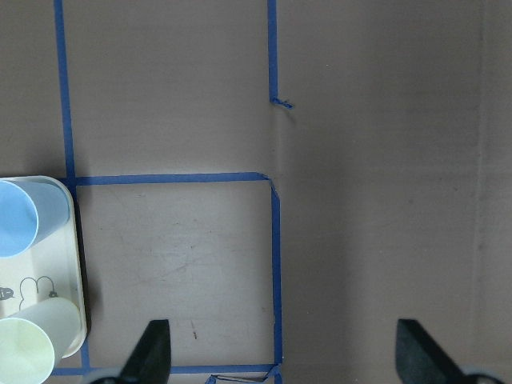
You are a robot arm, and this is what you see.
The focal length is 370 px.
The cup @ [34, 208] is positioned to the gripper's left.
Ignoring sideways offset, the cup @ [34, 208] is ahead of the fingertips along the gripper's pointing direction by 20 cm.
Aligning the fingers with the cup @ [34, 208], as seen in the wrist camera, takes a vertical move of 2 cm up.
